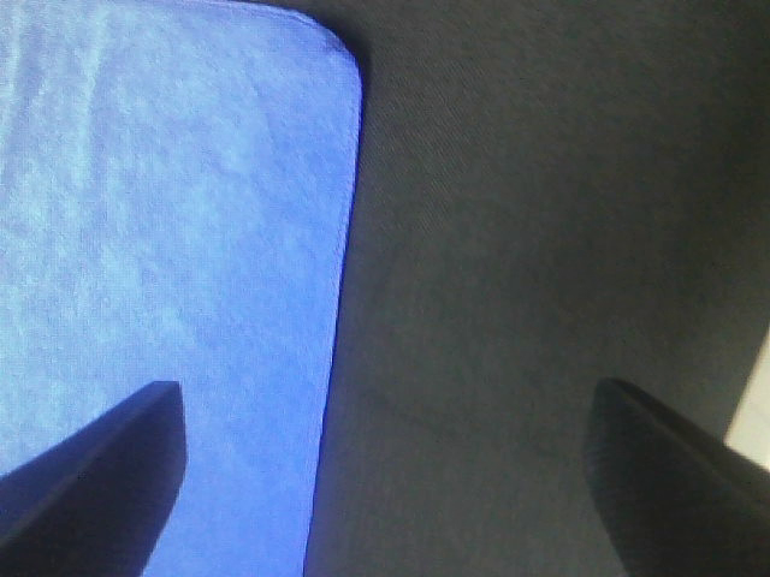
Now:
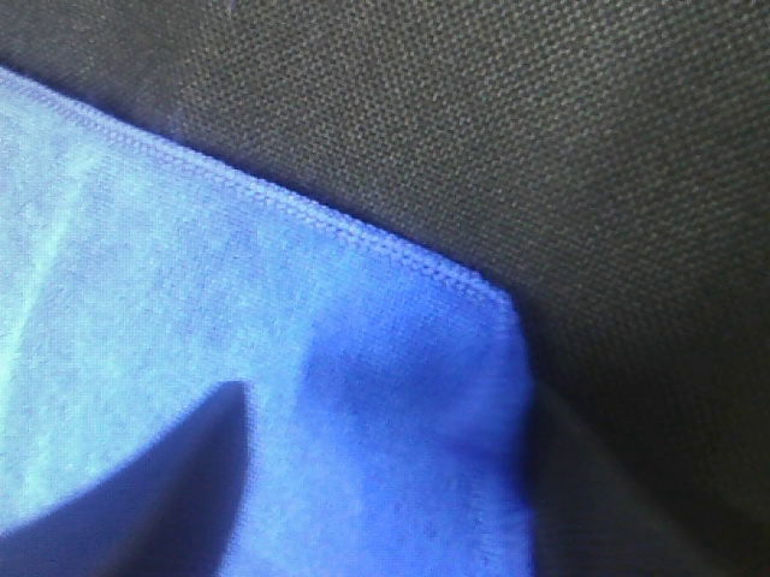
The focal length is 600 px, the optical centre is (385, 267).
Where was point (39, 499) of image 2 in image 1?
[113, 188]
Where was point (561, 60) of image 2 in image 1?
out of view
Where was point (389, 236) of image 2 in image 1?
[242, 4]
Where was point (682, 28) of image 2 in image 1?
out of view
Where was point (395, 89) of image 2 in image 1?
out of view
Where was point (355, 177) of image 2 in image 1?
out of view
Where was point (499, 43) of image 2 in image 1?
out of view
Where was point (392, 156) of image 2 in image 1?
out of view
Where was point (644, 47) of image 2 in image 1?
out of view
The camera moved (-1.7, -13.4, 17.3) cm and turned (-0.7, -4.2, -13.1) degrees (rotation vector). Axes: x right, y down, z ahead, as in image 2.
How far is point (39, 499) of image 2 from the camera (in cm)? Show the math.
Same point in image 1: (113, 188)
Lens distortion: small
Without the rotation = (113, 188) rotated by (0.7, 4.2, 13.1) degrees = (188, 130)
Disparity in y = 130 - 499 = -369 px
Pixels from centre = 130 - 267 = -137 px
Depth = (focal length * move down - pixels from centre * move ahead) / disparity = (600 * (-13.4) - (-137) * 17.3) / (-369) = (-8040 - (-2370.1)) / (-369) = -5669.9 / (-369) = 15.4 cm
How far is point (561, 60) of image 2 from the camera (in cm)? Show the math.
Same point in image 1: out of view, so can't triangulate
Depth by eye ≈ 10.7 cm
